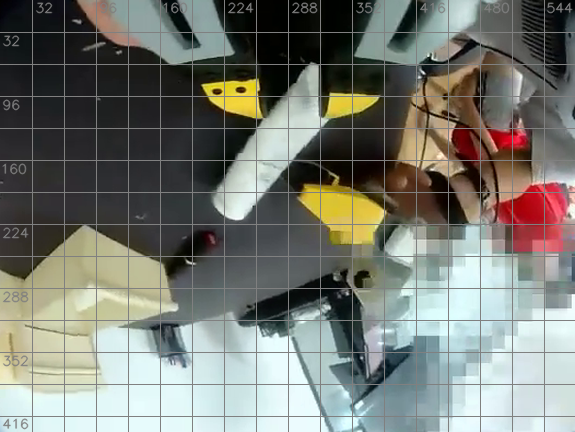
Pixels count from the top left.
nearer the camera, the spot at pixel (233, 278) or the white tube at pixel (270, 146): The white tube at pixel (270, 146)
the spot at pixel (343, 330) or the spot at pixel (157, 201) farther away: The spot at pixel (343, 330)
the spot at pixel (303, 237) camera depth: 32.6 centimeters
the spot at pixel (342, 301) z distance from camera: 102.8 centimeters
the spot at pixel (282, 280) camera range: 52.0 centimeters
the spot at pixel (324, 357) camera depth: 215.6 centimeters
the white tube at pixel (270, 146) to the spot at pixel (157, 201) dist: 9.8 centimeters
